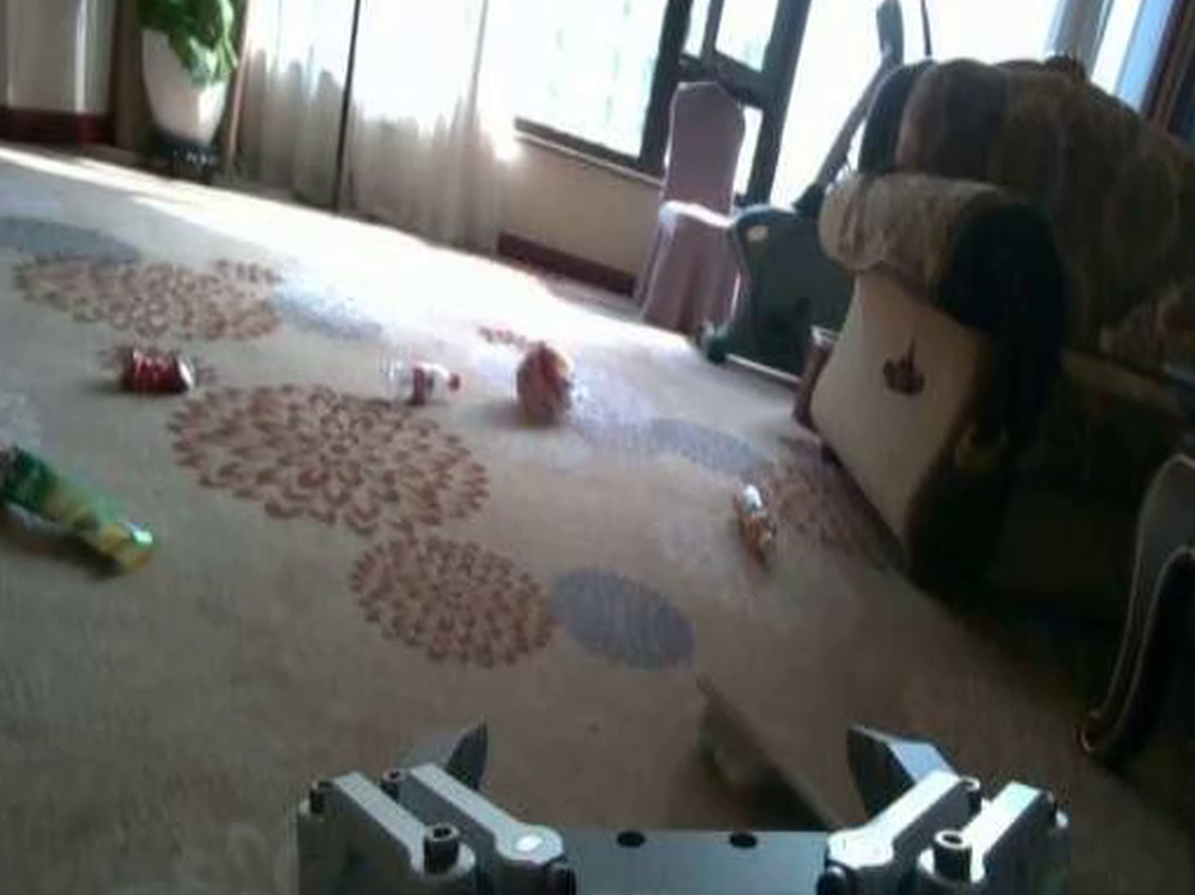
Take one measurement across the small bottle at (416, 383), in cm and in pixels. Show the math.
Physical span ≈ 17.8 cm
Opposite edges: (387, 383), (460, 383)
Span in the image = 460 − 387 = 73 px
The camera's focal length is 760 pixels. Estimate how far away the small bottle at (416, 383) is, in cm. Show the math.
Depth = focal length × physical span ÷ span in the image = 760 × 17.8 ÷ 73 = 185.3 cm
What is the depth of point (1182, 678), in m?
1.729
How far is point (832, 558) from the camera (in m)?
1.704
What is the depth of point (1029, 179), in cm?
203.4
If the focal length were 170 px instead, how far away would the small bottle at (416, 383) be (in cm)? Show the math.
Depth = focal length × physical span ÷ span in the image = 170 × 17.8 ÷ 73 = 41.5 cm
